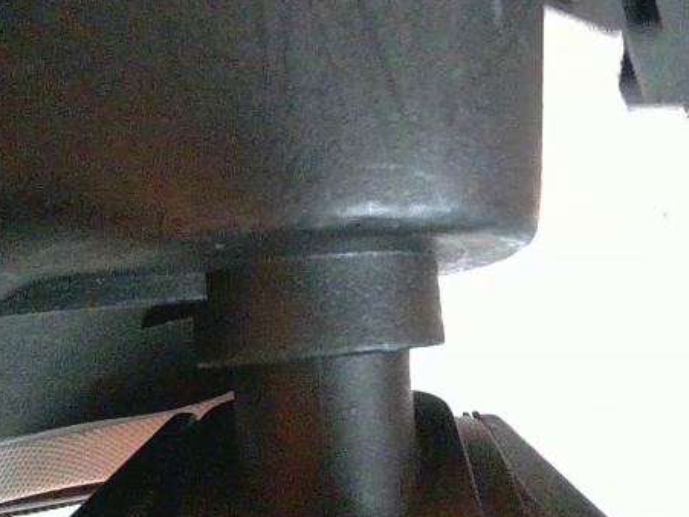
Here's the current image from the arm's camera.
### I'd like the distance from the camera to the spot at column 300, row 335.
6.5 cm.

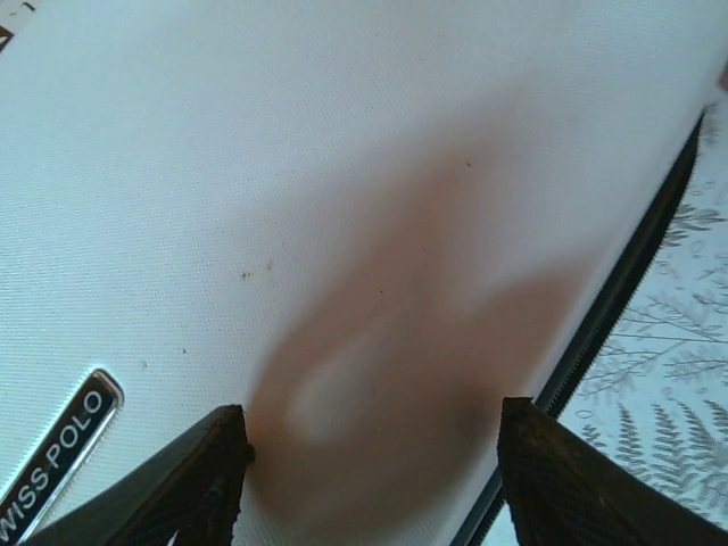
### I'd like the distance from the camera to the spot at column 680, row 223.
27.4 cm.

